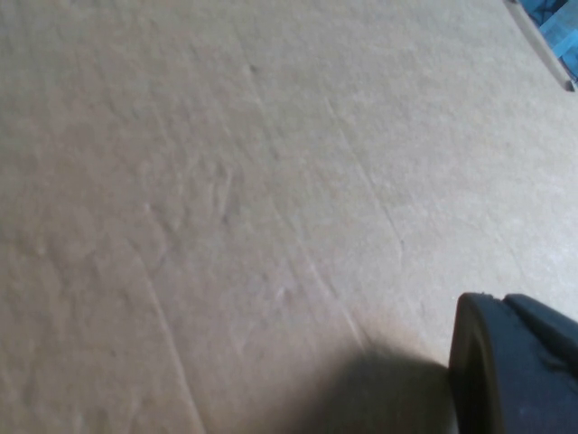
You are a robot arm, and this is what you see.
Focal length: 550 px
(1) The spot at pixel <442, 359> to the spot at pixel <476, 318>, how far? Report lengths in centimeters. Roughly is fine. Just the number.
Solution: 7
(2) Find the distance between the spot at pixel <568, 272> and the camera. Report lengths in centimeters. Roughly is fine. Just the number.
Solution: 24
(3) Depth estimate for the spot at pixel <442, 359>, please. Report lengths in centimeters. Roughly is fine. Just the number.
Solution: 17
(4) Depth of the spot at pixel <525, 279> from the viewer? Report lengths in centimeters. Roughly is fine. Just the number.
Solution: 22
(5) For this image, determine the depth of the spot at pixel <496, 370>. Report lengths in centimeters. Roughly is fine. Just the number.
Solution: 9
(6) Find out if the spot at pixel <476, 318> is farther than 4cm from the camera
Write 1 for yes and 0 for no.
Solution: 1
